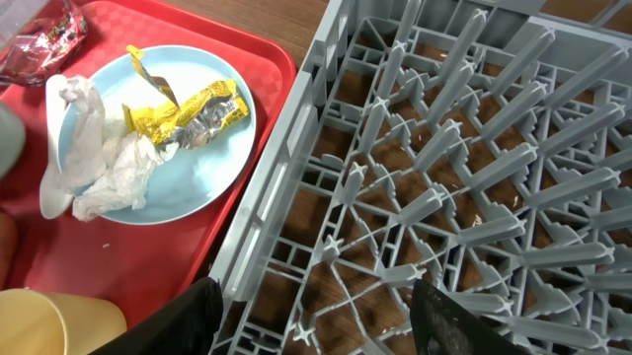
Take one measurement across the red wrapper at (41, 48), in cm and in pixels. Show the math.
Real size ~ 5.6 cm
Edge pixels: (22, 29), (61, 67)
Size in pixels = sqrt((61 - 22)**2 + (67 - 29)**2) = 54 px
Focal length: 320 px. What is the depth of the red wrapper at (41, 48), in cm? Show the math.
Depth = focal length * real size / size in pixels = 320 * 5.6 / 54 = 33.2 cm
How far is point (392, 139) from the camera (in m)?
0.301
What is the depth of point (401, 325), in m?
0.252
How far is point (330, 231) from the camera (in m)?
0.275
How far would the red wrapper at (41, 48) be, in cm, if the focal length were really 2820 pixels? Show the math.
Depth = focal length * real size / size in pixels = 2820 * 5.6 / 54 = 292.4 cm
